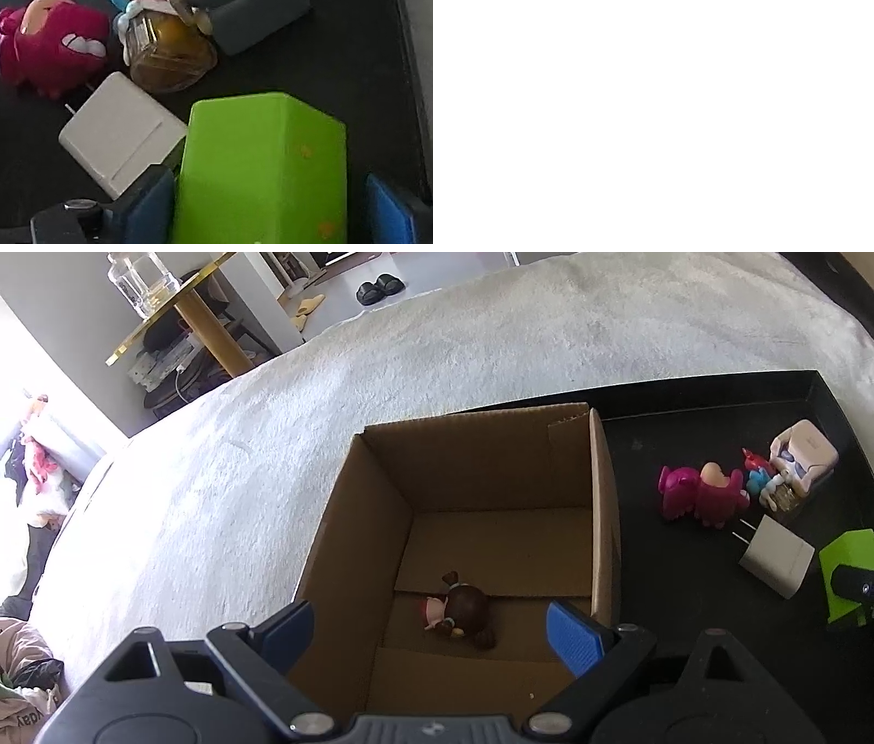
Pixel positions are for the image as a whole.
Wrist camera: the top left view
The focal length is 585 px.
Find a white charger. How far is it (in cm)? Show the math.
Location: (125, 134)
Opposite edges: (88, 174), (159, 103)
Size in pixels = sqrt((159 - 88)**2 + (174 - 103)**2) = 100 px
Real size ~ 3.5 cm
Depth = focal length * real size / size in pixels = 585 * 3.5 / 100 = 20.5 cm
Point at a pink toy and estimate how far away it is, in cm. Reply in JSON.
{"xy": [54, 44], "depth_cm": 21.3}
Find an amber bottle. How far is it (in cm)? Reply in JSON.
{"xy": [171, 52], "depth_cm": 20.3}
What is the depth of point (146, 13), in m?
0.21
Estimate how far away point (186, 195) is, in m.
0.13
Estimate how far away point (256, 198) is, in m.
0.12
